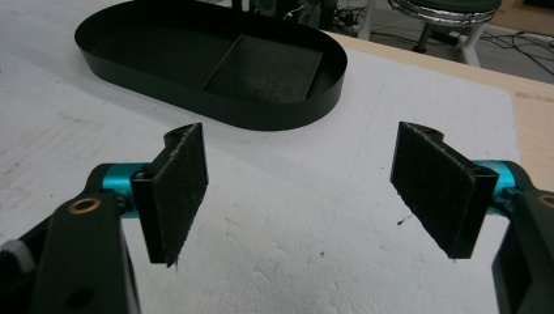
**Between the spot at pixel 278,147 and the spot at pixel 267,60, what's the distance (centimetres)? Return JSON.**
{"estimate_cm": 11.3}

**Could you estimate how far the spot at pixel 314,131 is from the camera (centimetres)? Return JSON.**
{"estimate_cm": 24.7}

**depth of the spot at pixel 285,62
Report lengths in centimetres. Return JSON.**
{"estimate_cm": 29.6}

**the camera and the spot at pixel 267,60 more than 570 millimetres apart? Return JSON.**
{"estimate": false}

